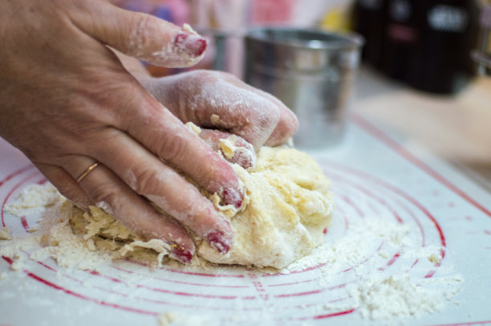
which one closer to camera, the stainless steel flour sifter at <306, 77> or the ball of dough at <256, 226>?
The ball of dough
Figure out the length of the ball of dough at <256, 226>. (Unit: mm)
Roughly 144 mm
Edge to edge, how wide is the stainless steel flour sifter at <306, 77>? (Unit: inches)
Roughly 4.0 in
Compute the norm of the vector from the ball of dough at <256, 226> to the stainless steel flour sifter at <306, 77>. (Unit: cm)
Roughly 20.6 cm
